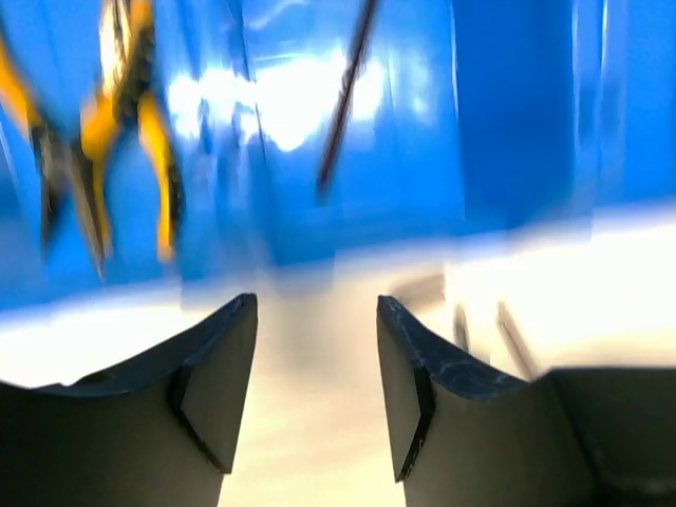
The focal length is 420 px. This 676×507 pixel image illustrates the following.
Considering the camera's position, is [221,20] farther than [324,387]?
No

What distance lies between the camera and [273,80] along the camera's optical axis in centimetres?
25.0

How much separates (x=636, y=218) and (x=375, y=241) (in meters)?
0.193

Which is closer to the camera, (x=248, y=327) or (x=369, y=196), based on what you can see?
(x=248, y=327)

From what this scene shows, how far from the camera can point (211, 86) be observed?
24.7cm

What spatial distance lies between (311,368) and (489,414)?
261mm

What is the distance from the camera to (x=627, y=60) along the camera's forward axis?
26.9 centimetres

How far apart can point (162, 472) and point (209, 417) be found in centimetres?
2.4

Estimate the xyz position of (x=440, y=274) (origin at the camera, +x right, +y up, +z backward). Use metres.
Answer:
(0.078, -0.012, -0.291)

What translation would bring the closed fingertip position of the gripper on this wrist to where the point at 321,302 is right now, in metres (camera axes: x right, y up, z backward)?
(0.000, -0.014, -0.137)

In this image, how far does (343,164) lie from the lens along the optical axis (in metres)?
0.266

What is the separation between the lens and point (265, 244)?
0.273 m

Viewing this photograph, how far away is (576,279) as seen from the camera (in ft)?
0.996

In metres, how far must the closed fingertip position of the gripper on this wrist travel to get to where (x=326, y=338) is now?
0.149

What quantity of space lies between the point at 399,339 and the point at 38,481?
73 millimetres

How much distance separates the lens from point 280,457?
0.310 meters

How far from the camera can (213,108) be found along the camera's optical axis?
0.821 feet

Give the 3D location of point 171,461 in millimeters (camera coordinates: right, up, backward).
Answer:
(-28, -36, -72)

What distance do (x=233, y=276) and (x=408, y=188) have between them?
0.424 feet

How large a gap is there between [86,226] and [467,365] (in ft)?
0.820

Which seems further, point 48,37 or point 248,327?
point 48,37

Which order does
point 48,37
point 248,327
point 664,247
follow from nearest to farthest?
point 248,327
point 48,37
point 664,247

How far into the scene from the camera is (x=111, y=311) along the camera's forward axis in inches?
10.73

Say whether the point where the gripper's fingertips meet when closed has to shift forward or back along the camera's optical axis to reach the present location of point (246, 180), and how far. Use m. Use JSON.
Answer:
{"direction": "forward", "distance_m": 0.113}

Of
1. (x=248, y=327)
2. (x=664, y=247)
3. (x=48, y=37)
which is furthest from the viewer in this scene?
(x=664, y=247)

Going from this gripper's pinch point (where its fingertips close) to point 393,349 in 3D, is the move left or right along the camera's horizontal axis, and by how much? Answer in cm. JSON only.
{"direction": "right", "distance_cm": 2.2}

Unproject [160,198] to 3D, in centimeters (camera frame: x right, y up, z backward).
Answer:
(-10.6, 3.7, -25.8)
